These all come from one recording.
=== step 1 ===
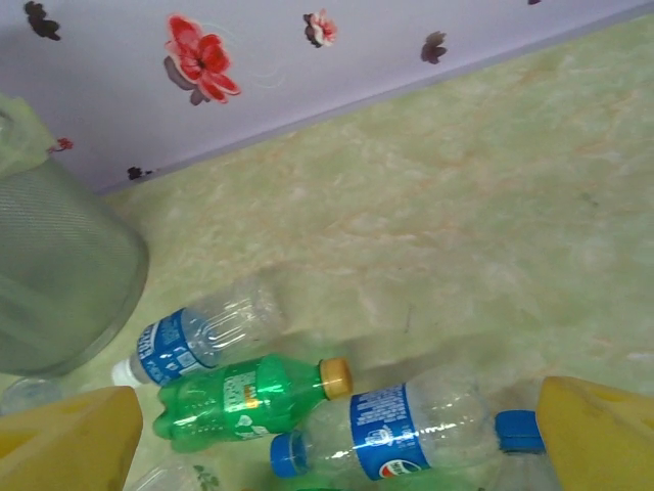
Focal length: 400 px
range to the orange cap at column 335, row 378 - 0.30 meters
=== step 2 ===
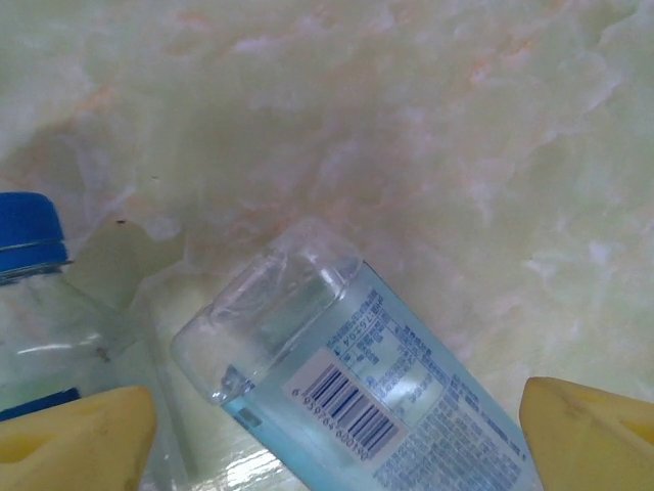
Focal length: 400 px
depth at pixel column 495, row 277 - 0.17 meters
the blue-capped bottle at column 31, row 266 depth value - 0.11 meters
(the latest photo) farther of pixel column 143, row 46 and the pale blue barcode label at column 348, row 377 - pixel column 143, row 46
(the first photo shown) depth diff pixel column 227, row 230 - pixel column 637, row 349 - 0.21 meters
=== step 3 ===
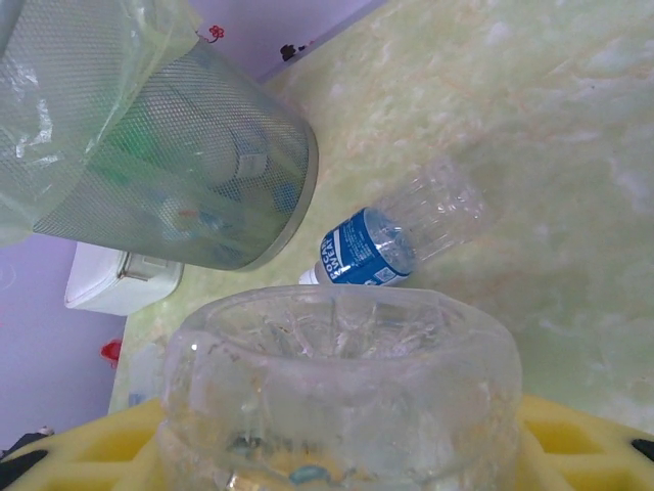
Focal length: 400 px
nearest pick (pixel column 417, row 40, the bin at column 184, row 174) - the bin at column 184, row 174
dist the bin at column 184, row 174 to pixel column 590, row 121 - 0.31 meters
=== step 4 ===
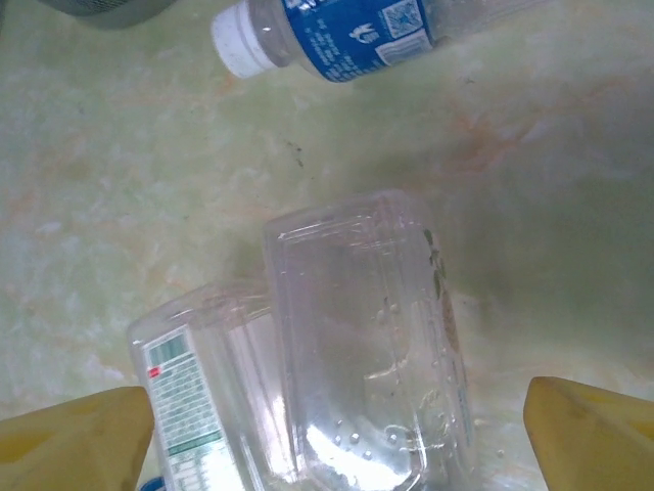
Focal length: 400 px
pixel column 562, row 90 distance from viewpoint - 0.16 meters
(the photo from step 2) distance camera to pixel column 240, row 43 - 0.15 meters
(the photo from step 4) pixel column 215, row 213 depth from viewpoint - 0.22 meters
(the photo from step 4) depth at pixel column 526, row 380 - 0.15 meters
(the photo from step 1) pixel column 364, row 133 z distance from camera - 0.49 meters
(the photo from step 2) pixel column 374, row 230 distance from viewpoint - 0.16 meters
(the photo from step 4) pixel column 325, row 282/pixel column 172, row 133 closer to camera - pixel column 325, row 282
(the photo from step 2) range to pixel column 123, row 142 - 0.15 meters
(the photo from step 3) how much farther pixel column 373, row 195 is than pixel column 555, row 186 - 0.11 meters
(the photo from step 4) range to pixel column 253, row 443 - 0.14 meters
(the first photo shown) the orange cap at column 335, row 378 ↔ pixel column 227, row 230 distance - 0.26 meters
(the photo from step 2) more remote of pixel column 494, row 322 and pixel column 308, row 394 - pixel column 494, row 322
